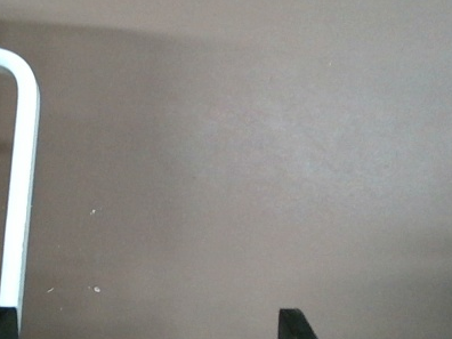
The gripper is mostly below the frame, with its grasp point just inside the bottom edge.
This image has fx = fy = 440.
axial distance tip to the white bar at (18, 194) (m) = 0.006
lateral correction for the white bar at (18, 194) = left
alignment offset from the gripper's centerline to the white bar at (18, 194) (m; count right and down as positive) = -0.049, -0.051
